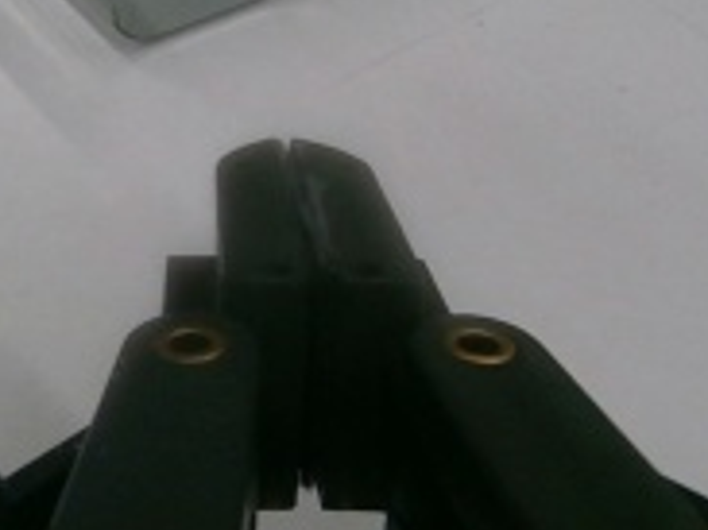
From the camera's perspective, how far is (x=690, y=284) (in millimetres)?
204

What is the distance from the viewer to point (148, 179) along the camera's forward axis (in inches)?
6.46

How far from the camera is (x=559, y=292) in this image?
0.614 ft

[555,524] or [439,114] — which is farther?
[439,114]

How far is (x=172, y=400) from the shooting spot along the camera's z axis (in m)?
0.067

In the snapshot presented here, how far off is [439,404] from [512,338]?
11mm

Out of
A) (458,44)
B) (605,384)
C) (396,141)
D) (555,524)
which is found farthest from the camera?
(458,44)

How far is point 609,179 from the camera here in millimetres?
216

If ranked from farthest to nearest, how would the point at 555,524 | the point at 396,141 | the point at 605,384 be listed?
the point at 396,141, the point at 605,384, the point at 555,524

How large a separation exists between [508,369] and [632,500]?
0.016 meters

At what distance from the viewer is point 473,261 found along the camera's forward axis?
184mm

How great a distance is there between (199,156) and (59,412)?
64mm

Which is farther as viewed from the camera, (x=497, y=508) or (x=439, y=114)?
(x=439, y=114)

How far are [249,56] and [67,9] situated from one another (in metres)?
0.044

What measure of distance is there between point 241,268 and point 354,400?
17 millimetres

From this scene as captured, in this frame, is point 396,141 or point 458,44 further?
point 458,44

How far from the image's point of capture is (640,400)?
0.178 m

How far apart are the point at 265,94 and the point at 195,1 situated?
27 mm

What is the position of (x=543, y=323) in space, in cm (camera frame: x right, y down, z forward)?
(3.7, 1.1, 18.1)

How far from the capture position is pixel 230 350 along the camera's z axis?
0.073 metres

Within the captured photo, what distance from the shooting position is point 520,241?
192 millimetres

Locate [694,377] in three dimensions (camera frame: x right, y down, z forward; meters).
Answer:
(0.068, 0.022, 0.187)

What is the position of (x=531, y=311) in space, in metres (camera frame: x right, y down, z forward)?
(0.035, 0.009, 0.181)
